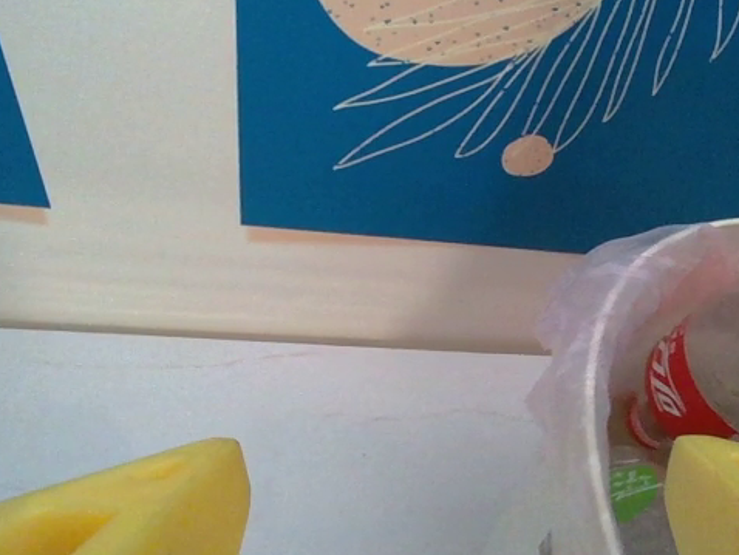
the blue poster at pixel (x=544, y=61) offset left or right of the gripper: 5 centimeters to the right.
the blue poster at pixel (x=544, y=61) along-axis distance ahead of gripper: 31 centimeters.
